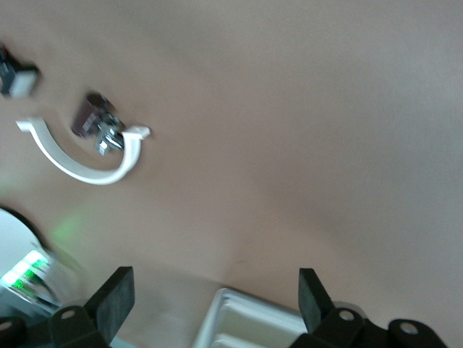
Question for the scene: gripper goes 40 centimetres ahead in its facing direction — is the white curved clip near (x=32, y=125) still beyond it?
no
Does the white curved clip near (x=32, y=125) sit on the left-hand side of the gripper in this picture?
yes
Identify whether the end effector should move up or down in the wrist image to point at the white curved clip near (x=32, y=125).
up
